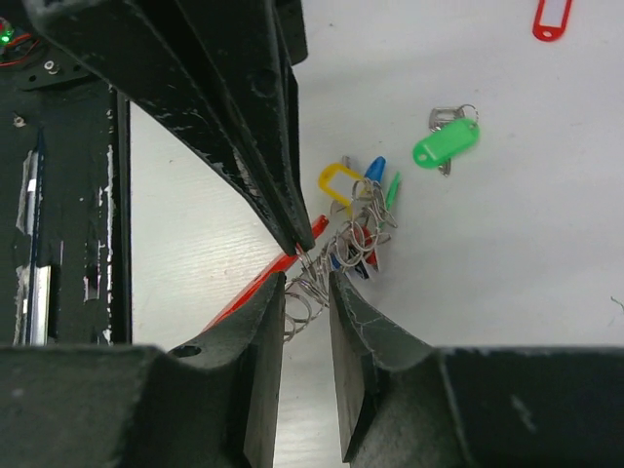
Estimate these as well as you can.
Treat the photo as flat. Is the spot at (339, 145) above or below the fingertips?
above

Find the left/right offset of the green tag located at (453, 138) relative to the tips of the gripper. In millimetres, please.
99 right

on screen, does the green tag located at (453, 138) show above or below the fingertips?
above

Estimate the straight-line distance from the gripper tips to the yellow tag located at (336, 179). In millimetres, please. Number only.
133

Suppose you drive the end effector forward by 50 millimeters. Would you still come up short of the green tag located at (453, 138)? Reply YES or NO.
YES

